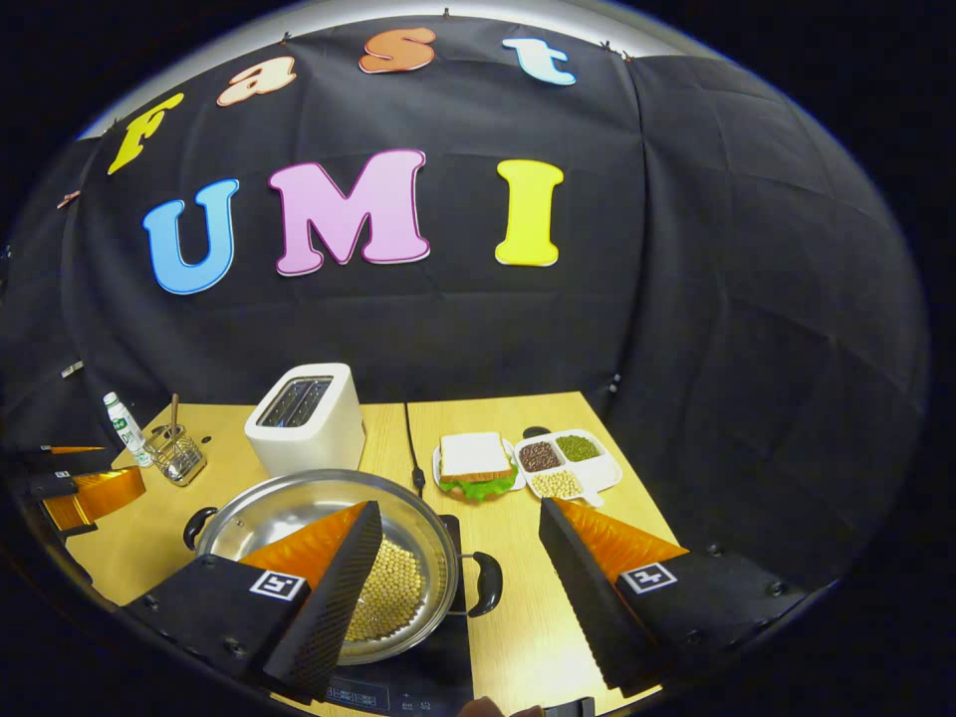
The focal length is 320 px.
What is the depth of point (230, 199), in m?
0.55
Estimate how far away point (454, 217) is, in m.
0.66
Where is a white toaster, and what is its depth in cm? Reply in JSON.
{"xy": [306, 426], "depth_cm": 39.0}
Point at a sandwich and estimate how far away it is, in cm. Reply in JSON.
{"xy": [478, 471], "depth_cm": 44.3}
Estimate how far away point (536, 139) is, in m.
0.58
